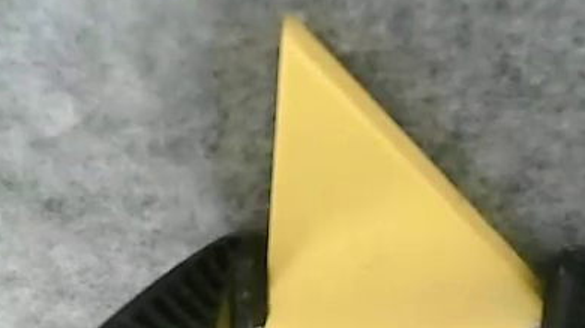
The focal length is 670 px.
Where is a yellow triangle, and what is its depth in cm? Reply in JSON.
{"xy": [393, 285], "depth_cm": 11.5}
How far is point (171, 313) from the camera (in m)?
0.098
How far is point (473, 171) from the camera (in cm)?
11.1
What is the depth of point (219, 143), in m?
0.110
